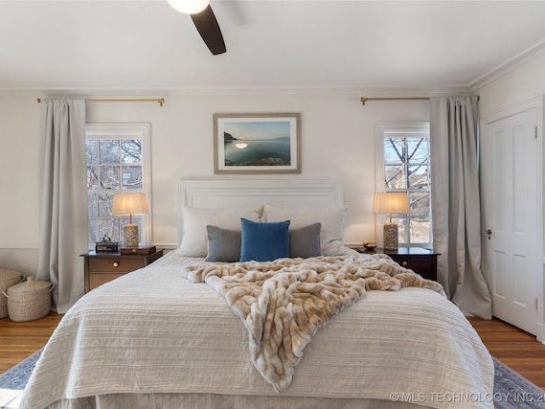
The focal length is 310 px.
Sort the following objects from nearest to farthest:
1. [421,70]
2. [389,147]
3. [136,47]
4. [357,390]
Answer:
1. [357,390]
2. [136,47]
3. [421,70]
4. [389,147]

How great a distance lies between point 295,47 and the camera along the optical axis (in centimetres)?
261

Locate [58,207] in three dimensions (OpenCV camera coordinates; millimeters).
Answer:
(-2332, 32, 3320)

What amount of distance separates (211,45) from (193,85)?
4.94 feet

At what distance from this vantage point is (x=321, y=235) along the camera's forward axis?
2.84 metres

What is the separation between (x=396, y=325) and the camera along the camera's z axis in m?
1.50

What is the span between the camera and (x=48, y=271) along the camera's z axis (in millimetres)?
3401

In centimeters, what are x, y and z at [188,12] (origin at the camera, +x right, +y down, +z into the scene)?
(-45, -102, 164)

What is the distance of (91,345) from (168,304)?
401mm

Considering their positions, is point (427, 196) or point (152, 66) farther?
point (427, 196)

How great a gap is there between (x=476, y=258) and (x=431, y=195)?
0.78m

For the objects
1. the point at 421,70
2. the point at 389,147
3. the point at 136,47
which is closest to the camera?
the point at 136,47

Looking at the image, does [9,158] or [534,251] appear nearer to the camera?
[534,251]

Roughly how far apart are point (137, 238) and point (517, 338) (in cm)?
369

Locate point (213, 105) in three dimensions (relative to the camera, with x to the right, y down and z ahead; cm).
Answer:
(-69, -113, 358)

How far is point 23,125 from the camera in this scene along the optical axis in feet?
11.5

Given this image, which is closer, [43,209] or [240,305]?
[240,305]

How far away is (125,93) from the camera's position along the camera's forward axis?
351 cm

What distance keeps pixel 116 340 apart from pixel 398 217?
3.22m

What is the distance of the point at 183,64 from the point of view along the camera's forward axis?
2889 millimetres

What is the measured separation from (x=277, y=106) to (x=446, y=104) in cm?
184

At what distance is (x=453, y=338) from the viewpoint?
1.47m

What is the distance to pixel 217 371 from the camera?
1475 millimetres
